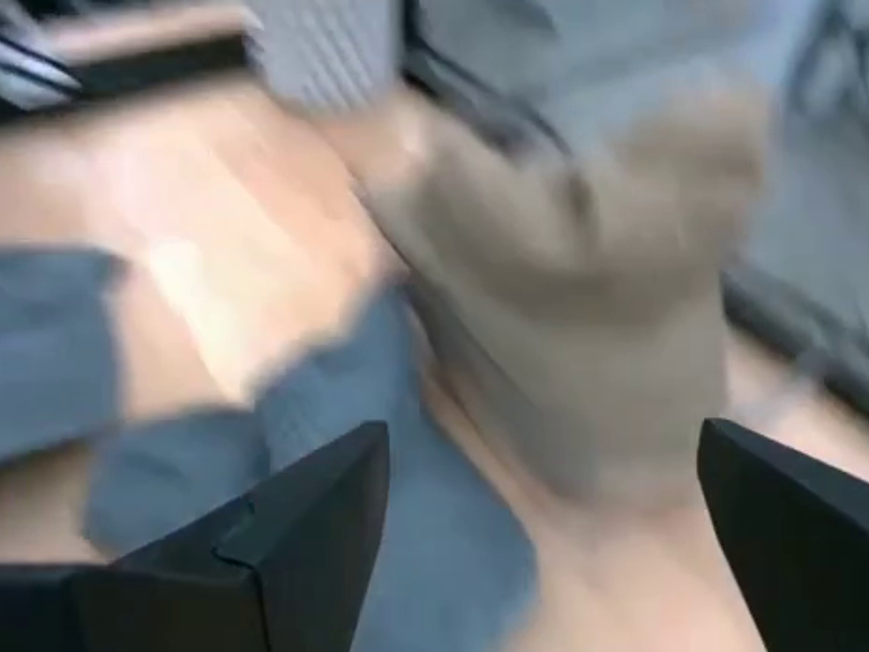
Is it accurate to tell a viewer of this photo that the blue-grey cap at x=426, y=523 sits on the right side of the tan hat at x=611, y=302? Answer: No
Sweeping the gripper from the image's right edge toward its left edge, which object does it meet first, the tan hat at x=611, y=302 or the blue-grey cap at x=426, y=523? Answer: The tan hat
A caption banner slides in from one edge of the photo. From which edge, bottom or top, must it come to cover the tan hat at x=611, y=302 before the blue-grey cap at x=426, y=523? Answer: Top
